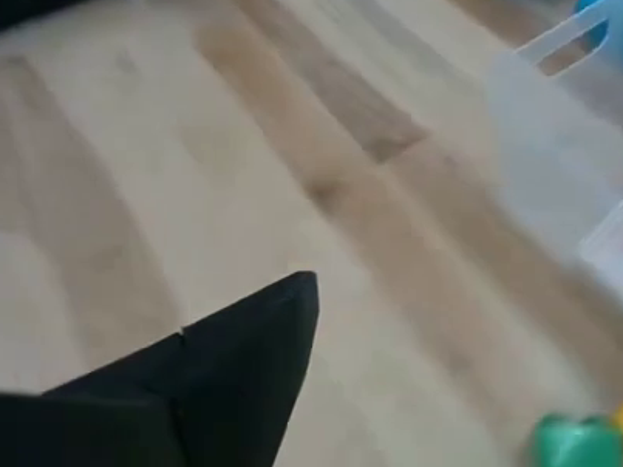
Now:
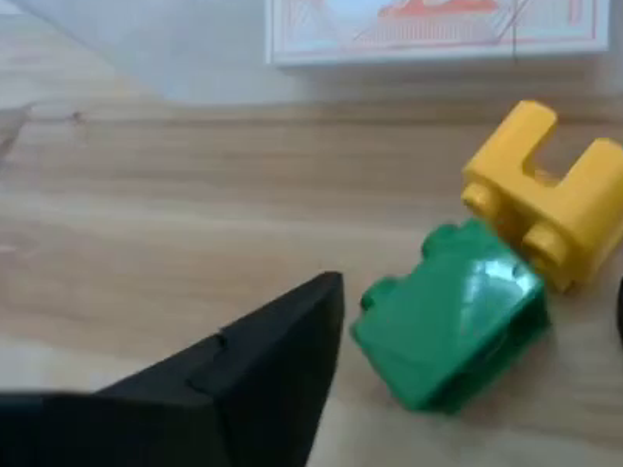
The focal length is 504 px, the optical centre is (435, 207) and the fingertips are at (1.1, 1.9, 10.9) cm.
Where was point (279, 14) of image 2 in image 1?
[599, 238]
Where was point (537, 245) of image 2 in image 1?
out of view
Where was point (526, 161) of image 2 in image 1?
out of view
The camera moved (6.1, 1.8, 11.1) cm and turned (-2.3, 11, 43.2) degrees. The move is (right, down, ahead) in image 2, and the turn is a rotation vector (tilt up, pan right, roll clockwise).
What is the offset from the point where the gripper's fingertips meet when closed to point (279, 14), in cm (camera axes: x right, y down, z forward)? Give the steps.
Match in image 1: (599, 238)
Lens distortion: small
Corrected for the turn = (599, 238) rotated by (2.3, -11, -43.2) degrees = (477, 137)
Disparity in x = 477 − 279 = 198 px
Pixels from centre = 477 − 435 = 42 px
Depth = (focal length × move right − pixels from centre × move ahead) ÷ disparity = (504 × 6.1 − 42 × 11.1) ÷ 198 = (3074.4 − 466.2) ÷ 198 = 2608.2 ÷ 198 = 13.2 cm
Right of the camera = (x − centre x) × depth ÷ focal length = (279 − 435) × 13.2 ÷ 504 = -4.1 cm
Down from the camera = (y − centre y) × depth ÷ focal length = (14 − 207) × 13.2 ÷ 504 = -5.1 cm
From the fingertips = (right, down, depth) − fingertips = (-4.1, -5.1, 13.2) − (1.1, 1.9, 10.9) = (-5.2, -7.0, 2.3) cm
Between the fingers? no
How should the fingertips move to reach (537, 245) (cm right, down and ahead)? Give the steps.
Match in image 1: out of view, so can't triangulate
Depth ≈ 9.3 cm
Right of the camera = (x − centre x) × depth ÷ focal length = (537 − 435) × 9.3 ÷ 504 = 1.9 cm
Down from the camera = (y − centre y) × depth ÷ focal length = (245 − 207) × 9.3 ÷ 504 = 0.7 cm
From the fingertips = (right, down, depth) − fingertips = (1.9, 0.7, 9.3) − (1.1, 1.9, 10.9) = (0.8, -1.2, -1.6) cm
Between the fingers? maybe
